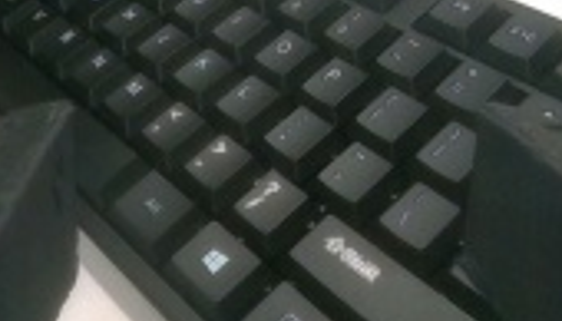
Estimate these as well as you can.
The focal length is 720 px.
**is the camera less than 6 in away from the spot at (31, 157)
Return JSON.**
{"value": true}

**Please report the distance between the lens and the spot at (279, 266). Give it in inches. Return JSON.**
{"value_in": 6.6}

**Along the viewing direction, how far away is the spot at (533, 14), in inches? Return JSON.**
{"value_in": 7.8}

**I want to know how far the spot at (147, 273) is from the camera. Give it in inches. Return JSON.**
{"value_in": 6.8}

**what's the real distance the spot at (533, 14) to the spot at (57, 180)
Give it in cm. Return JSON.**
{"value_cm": 15.1}

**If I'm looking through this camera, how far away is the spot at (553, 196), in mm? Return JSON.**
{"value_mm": 83}

